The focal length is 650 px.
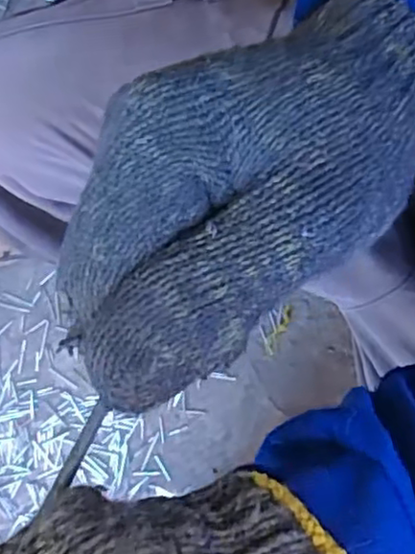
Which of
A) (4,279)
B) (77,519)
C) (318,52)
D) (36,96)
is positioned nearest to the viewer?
(77,519)

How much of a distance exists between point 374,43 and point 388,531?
13.1 centimetres

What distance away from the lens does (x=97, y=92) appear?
0.363m

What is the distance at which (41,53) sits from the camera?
0.360 meters

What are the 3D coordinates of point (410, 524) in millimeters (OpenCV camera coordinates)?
(43, 52, 144)

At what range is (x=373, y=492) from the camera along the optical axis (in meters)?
0.150

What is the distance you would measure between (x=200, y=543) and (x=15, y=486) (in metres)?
0.786

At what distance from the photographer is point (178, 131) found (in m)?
0.159

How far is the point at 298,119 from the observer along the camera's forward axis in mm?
162

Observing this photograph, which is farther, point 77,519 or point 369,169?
point 369,169

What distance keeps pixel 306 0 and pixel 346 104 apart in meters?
0.095

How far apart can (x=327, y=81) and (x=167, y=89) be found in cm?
4.3

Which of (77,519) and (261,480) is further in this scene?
(261,480)

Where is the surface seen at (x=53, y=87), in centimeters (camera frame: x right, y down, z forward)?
(-8.8, -10.8, 36.1)

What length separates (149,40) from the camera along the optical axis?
1.207ft

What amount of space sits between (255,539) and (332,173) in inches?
3.35

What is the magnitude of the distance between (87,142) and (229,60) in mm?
222

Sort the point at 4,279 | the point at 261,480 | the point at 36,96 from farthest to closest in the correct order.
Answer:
the point at 4,279, the point at 36,96, the point at 261,480

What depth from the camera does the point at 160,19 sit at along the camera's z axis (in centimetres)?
37.3

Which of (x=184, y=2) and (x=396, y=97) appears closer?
(x=396, y=97)

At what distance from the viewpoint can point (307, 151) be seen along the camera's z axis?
0.528 ft

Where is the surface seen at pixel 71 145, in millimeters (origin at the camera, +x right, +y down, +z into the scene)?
(-80, -78, 378)

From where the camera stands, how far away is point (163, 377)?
15.4 cm
